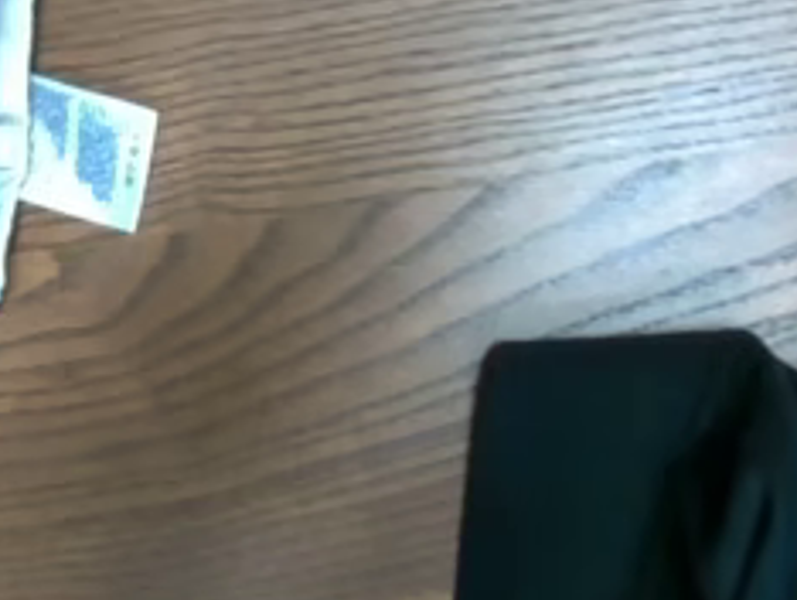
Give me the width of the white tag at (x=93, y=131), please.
0.03 meters
